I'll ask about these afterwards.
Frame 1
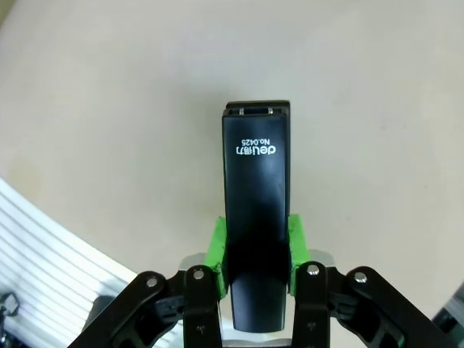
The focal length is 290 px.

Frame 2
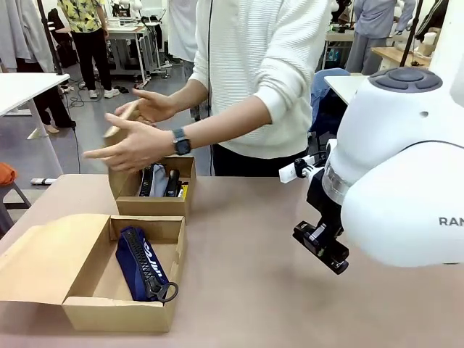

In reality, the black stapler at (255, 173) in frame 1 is 1.1 inches wide.
